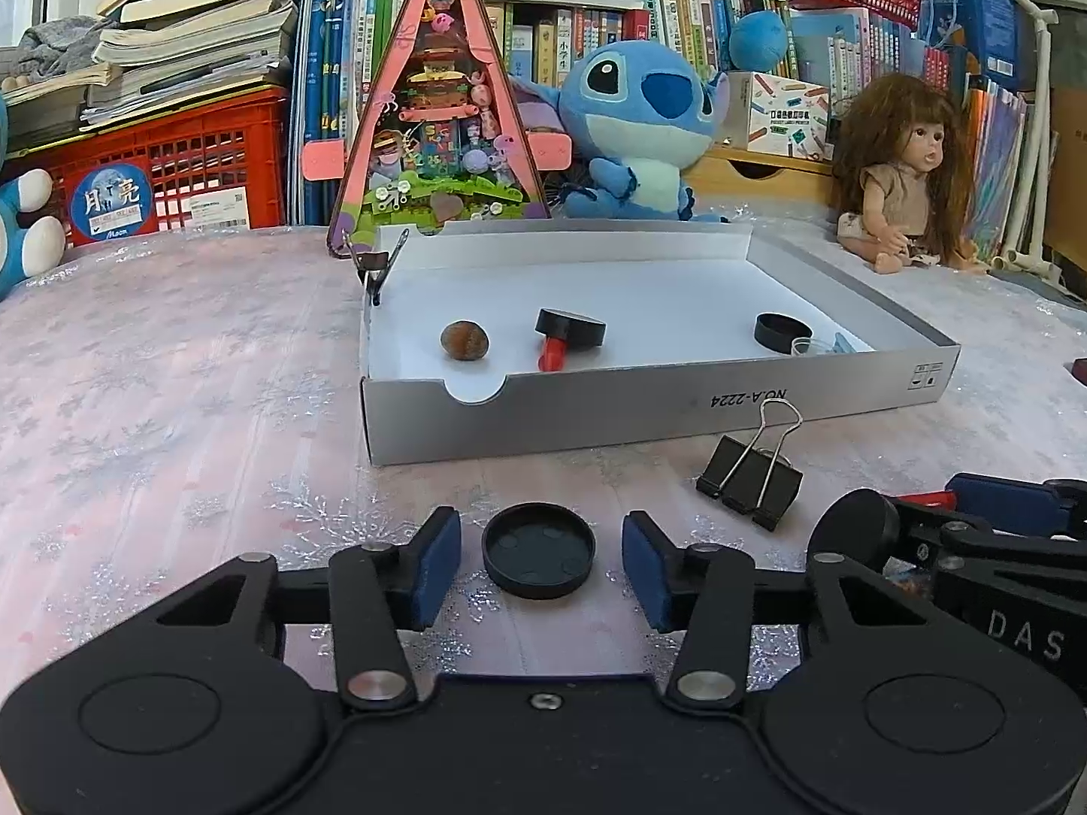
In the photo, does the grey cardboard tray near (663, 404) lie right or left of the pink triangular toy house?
right
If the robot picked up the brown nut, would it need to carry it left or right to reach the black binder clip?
right
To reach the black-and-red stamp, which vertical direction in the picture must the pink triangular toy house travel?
down
